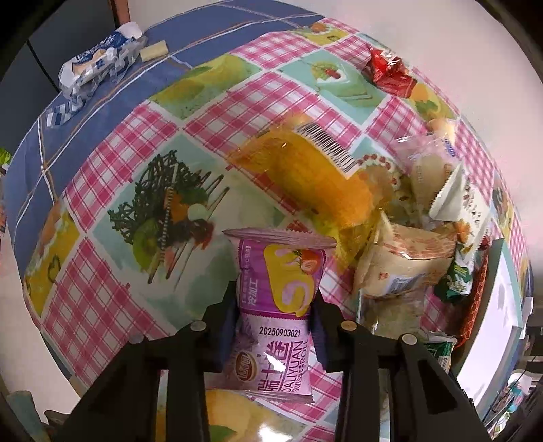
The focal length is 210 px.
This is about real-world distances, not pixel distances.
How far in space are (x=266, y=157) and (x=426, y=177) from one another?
0.461 feet

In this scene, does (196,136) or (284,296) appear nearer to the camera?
(284,296)

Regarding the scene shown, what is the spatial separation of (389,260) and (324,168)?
6.7cm

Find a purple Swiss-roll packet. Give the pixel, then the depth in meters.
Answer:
[278,306], 0.089 meters

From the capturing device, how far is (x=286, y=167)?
0.394 feet

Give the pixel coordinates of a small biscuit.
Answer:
(154, 51)

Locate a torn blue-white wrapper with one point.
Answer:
(98, 65)

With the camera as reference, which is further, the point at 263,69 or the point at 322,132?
the point at 263,69

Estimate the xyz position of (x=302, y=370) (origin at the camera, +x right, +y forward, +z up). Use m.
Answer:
(0.015, 0.085, -0.066)

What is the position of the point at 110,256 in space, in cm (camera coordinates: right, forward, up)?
(-12.4, 12.5, -1.8)

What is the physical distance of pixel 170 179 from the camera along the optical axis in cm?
14.3

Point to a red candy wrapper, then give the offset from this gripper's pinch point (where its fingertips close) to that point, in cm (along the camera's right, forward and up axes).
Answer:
(387, 71), offset (14.6, 3.9, 23.6)

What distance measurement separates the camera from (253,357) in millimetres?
84

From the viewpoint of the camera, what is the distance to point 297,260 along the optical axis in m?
0.090

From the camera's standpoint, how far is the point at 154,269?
12.9cm

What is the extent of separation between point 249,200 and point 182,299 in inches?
3.33

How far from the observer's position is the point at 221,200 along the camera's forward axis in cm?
14.5

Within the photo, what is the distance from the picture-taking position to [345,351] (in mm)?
65

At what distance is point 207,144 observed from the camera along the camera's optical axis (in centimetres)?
15.3

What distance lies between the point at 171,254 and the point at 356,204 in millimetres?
125

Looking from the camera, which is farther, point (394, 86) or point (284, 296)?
point (394, 86)

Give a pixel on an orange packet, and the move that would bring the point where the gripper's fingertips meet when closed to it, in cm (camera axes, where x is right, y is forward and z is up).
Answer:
(305, 170), offset (2.0, -1.6, 7.1)
